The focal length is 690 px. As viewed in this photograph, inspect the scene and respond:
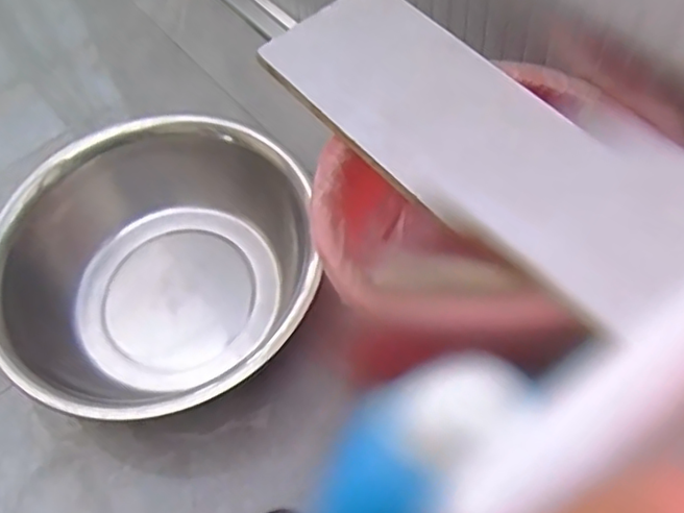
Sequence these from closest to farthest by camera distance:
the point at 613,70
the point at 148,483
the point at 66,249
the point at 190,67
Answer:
1. the point at 613,70
2. the point at 148,483
3. the point at 66,249
4. the point at 190,67

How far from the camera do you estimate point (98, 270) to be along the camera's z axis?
0.966 meters

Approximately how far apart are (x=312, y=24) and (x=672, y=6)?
0.355m

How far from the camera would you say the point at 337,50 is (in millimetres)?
734

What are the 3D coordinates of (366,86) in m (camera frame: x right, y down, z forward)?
(0.024, -0.173, 0.711)

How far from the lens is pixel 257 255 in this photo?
3.115 ft

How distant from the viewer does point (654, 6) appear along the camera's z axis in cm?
59.8

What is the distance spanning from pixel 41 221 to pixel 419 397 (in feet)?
1.798

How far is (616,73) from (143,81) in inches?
35.82

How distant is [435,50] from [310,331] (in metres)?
0.354

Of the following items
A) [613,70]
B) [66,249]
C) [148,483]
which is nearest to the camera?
[613,70]

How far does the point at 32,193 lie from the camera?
3.003ft

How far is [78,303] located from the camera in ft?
3.101

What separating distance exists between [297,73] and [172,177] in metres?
0.319

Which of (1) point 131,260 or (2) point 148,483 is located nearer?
(2) point 148,483

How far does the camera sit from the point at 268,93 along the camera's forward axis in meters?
1.211

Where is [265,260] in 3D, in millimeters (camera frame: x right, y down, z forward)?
(-106, 5, 943)

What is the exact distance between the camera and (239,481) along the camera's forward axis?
33.55 inches

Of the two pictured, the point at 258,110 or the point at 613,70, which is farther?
the point at 258,110

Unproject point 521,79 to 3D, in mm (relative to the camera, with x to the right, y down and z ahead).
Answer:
(183, -180, 718)

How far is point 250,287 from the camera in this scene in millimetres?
934

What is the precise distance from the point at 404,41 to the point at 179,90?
2.091ft

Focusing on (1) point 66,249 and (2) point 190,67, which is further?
(2) point 190,67
